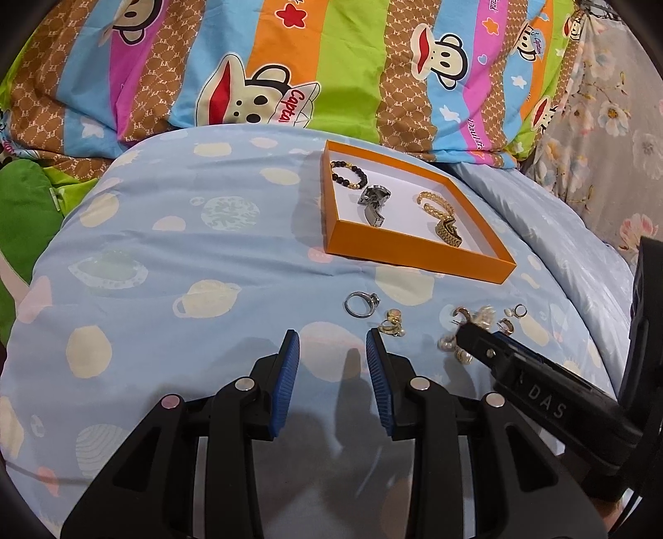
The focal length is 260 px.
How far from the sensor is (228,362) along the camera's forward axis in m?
0.120

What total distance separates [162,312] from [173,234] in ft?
0.234

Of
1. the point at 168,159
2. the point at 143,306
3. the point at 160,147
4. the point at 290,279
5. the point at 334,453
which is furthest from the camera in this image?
the point at 160,147

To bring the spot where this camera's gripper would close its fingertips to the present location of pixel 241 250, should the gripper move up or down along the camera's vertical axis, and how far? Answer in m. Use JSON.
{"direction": "up", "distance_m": 0.048}

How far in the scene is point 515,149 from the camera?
0.756 m

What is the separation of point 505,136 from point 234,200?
0.854m

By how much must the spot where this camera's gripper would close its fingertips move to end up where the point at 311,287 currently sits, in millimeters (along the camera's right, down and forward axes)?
(-13, -22, 41)

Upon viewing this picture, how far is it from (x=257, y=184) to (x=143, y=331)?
0.596 feet

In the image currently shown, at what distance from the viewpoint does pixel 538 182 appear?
0.883 meters

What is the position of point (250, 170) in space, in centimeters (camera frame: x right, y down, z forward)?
(-8.9, -11.0, 25.9)

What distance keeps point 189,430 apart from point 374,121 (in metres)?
0.532

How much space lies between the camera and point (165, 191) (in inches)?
7.83

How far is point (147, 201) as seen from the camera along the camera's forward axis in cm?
18.4

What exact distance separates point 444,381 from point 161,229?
236 mm

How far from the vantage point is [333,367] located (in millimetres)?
135

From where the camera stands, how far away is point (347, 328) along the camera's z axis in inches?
6.17

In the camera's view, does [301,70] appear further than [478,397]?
Yes

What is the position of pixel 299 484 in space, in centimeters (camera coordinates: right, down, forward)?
(-1.5, 9.9, 8.6)

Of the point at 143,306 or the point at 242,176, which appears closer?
the point at 143,306

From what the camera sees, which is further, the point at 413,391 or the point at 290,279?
the point at 290,279

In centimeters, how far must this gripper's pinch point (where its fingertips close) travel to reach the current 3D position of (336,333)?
2.2

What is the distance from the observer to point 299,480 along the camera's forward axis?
87 millimetres

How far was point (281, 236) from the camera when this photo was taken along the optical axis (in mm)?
200

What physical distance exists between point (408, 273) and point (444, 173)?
0.421 m

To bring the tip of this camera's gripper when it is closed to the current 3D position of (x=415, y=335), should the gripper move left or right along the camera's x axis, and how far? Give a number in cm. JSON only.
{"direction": "right", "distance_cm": 5.9}

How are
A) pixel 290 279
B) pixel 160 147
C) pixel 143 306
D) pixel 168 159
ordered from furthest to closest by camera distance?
pixel 160 147 > pixel 168 159 > pixel 290 279 > pixel 143 306

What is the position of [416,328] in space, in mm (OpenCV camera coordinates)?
(61, 42, 170)
